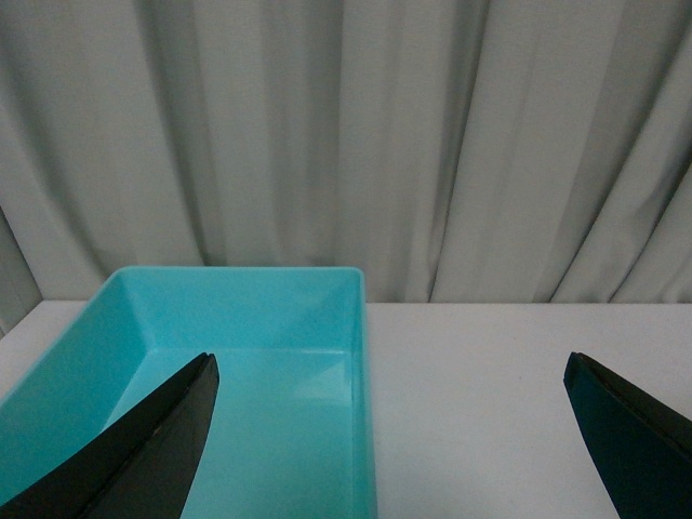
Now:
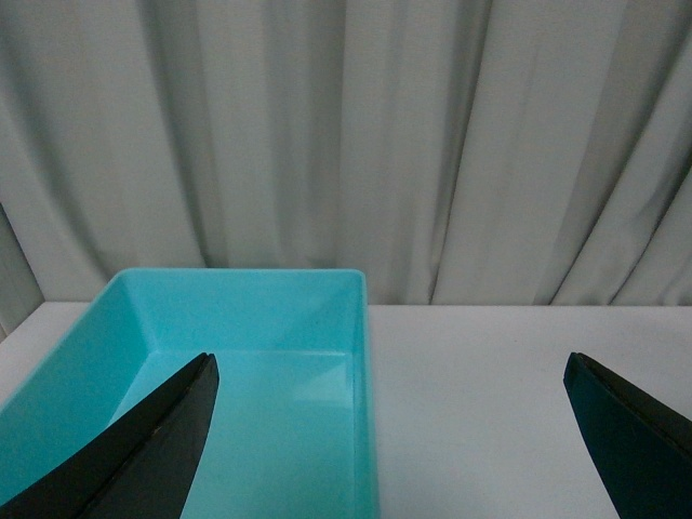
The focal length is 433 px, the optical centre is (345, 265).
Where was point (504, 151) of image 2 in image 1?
[503, 149]
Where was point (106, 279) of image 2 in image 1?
[104, 278]
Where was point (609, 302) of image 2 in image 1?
[608, 299]
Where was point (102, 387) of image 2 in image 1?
[100, 386]
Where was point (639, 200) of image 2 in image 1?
[639, 197]
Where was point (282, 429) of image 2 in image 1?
[281, 428]
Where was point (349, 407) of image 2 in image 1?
[348, 405]
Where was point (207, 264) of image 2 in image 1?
[205, 262]
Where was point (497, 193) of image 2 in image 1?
[496, 190]
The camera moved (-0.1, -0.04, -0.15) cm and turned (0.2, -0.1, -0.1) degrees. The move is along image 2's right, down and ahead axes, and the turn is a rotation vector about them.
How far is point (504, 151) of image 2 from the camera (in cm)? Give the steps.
In image 1: (503, 149)
Lens distortion: small
With the camera's turn undone = (503, 149) rotated by (-0.2, 0.1, 0.1) degrees = (504, 151)
Shift in x = 504 - 504 = 0 px, too small to triangulate
Depth by eye ≈ 42.4 cm
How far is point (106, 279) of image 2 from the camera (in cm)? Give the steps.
In image 1: (104, 278)
Lens distortion: small
With the camera's turn undone = (104, 278) rotated by (-0.2, 0.1, 0.1) degrees = (105, 279)
Shift in x = 105 - 106 = -1 px, too small to triangulate
Depth by eye ≈ 53.9 cm
